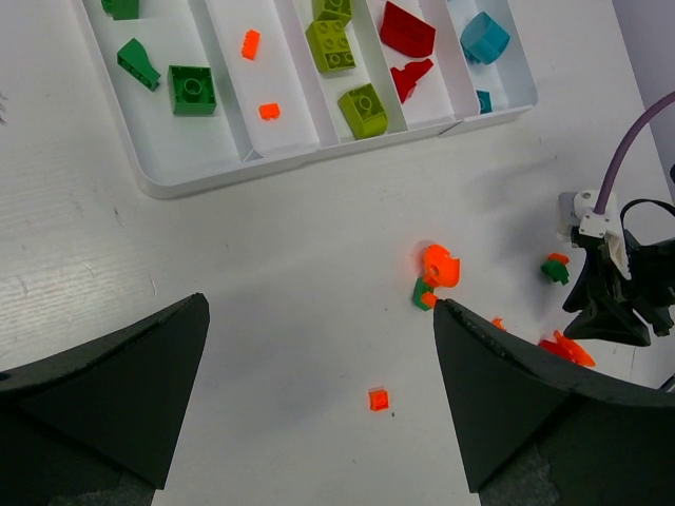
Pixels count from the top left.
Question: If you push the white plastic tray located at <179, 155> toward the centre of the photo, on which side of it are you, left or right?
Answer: Left

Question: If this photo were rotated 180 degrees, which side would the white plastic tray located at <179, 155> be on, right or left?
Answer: Right

